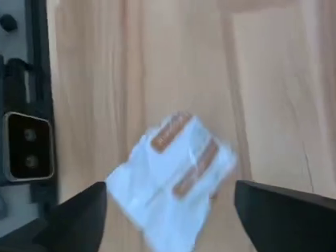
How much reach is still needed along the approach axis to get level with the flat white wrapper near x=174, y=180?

4.6 centimetres

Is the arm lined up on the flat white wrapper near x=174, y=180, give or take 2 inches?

Yes

